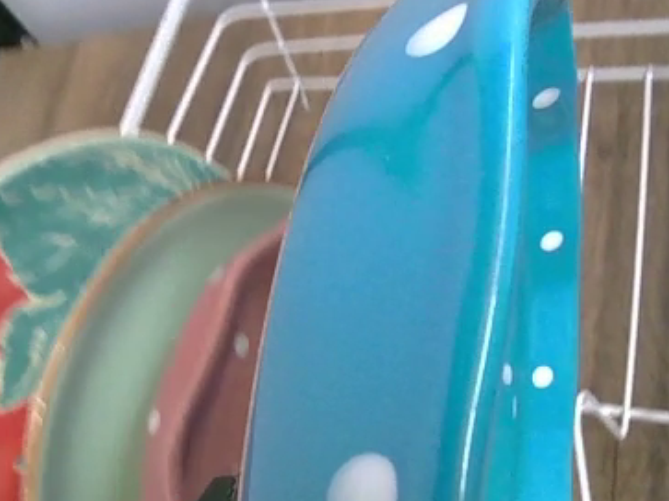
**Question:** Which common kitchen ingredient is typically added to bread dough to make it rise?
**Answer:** Yeast.

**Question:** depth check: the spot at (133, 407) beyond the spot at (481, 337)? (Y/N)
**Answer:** Y

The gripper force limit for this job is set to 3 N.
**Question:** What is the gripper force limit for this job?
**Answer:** 3 N.

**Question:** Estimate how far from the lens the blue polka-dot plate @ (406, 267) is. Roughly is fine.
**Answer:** 3 inches

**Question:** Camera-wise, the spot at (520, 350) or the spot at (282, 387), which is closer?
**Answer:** the spot at (282, 387)

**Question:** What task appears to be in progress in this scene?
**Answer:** Dishes appear to be being placed in or removed from a wire rack.

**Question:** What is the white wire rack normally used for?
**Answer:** Holding dishes while they dry.

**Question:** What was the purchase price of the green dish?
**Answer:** The photo cannot show that.

